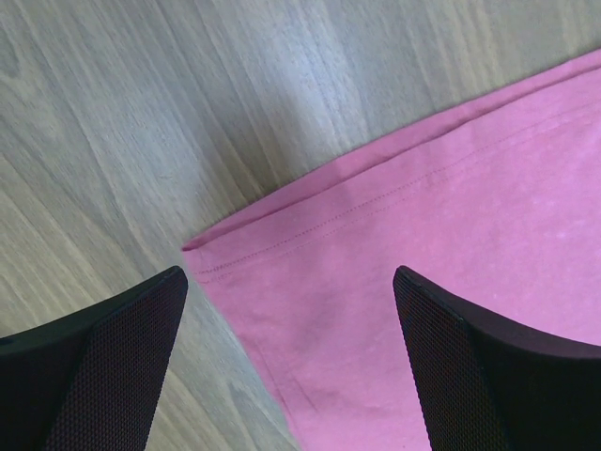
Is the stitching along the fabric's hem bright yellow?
No, the hem stitching is pink, close to the colour of the fabric.

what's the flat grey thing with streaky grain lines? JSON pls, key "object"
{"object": "wood-grain surface"}

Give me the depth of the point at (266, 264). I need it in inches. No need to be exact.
8 inches

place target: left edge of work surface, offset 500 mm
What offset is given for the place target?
The place target offset is 500 mm.

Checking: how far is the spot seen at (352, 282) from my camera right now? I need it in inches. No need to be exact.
8 inches

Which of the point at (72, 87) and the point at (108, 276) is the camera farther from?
the point at (108, 276)

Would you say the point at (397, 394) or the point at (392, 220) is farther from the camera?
the point at (397, 394)

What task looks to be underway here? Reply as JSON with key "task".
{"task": "handling or folding a piece of cloth"}

